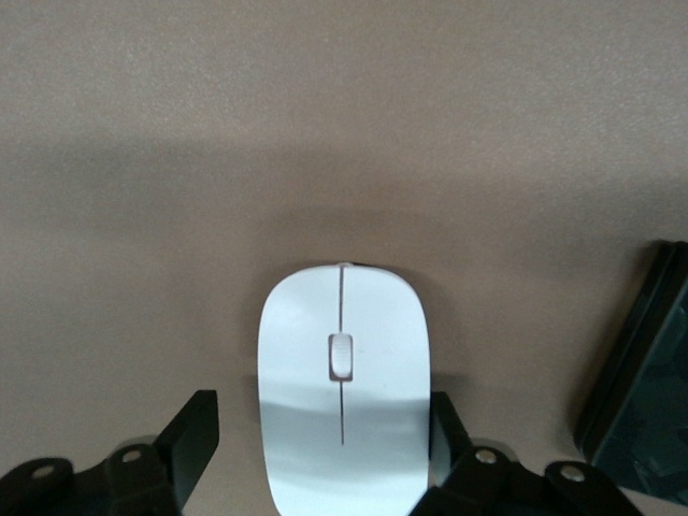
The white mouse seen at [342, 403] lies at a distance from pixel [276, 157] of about 83mm.
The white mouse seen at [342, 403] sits 133mm from the camera.
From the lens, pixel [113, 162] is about 144mm away.
